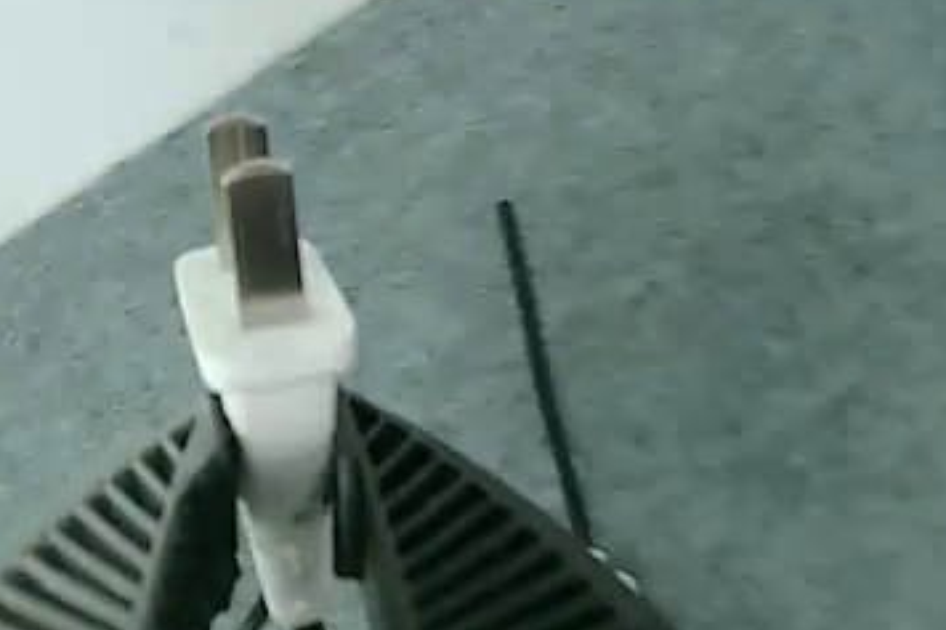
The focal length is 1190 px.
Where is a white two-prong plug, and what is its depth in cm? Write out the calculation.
Location: (269, 322)
Edges: (208, 389), (354, 348)
Apparent span = sqrt((354 - 208)^2 + (389 - 348)^2) = 152 px
True span ≈ 1.4 cm
Distance from the camera = focal length * true span / apparent span = 1190 * 1.4 / 152 = 11.0 cm
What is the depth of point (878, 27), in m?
0.419
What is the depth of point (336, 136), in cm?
46.8
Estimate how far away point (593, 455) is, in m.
0.379
